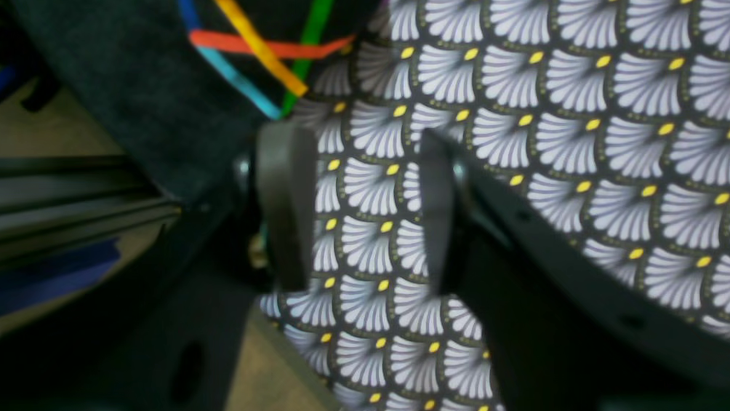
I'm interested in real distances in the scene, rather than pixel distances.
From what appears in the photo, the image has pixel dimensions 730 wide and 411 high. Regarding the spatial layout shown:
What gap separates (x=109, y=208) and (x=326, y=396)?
86.5 cm

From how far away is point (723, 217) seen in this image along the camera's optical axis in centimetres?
16.5

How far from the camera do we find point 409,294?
0.190 meters

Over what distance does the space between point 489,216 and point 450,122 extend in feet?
0.332

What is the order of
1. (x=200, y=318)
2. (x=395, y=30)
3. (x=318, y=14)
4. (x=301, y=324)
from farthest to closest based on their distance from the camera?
(x=301, y=324) → (x=395, y=30) → (x=318, y=14) → (x=200, y=318)

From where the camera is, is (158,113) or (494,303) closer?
(494,303)

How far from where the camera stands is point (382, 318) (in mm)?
193

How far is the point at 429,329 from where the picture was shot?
0.628ft

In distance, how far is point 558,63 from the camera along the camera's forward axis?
16.5 centimetres

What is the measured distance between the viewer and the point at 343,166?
183mm

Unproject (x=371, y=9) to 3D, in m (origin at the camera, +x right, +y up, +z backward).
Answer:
(0.002, 0.079, -0.156)

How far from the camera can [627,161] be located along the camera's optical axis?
16.7cm

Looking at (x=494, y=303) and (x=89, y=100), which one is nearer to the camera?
(x=494, y=303)

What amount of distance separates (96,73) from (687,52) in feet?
0.841

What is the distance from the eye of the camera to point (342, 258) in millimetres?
190

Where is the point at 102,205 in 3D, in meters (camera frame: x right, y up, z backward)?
(-0.212, 0.000, -0.322)

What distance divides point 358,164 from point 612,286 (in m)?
0.130

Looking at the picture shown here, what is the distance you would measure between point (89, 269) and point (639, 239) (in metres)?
0.406

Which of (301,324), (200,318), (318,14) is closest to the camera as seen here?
(200,318)

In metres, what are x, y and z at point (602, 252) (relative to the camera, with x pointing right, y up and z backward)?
(0.103, -0.020, -0.174)

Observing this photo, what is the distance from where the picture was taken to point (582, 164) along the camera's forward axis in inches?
6.68

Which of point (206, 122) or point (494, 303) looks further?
point (206, 122)

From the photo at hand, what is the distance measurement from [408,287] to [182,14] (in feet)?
0.515
